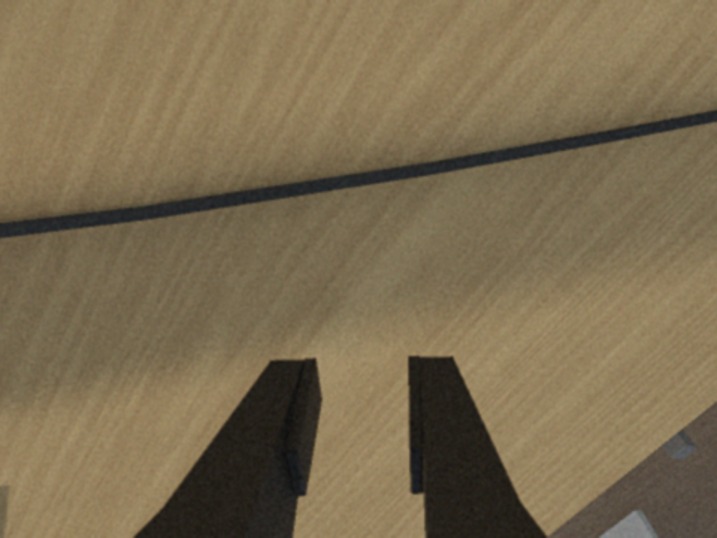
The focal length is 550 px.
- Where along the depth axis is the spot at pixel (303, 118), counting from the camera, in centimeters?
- about 12.8 centimeters
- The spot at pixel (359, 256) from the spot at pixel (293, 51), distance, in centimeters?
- about 6.0 centimeters
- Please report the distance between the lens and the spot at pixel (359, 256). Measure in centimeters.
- about 15.7 centimeters
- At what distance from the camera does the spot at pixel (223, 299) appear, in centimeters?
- about 15.7 centimeters
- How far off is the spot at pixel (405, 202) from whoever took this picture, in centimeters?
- about 14.9 centimeters
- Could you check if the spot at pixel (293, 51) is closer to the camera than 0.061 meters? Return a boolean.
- false
